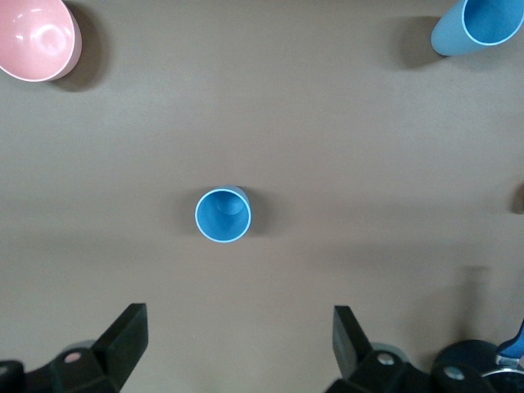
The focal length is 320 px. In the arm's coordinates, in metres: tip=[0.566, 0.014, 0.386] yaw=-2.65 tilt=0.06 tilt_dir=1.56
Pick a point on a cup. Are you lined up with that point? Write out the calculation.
Cup: pixel (223, 212)
Spot straight below the gripper: (261, 195)
Offset right in the image ≈ -0.067 m
Offset up in the image ≈ -0.028 m
Image right, in the arm's axes = (cos(yaw), sin(yaw)) = (cos(-2.65), sin(-2.65)) = (-0.882, -0.472)
Image up, in the arm's axes = (-sin(yaw), cos(yaw)) = (0.472, -0.882)
Move = offset right × image right + offset up × image up = -0.067 × (-0.882, -0.472) + (-0.028) × (0.472, -0.882) = (0.046, 0.056) m
New position = tip + move = (0.566, 0.014) + (0.046, 0.056) = (0.612, 0.070) m
Length of the move = √(0.046² + 0.056²) = 0.072 m
Lined up (within 0.02 m)? 0.072 ≥ 0.02, so no
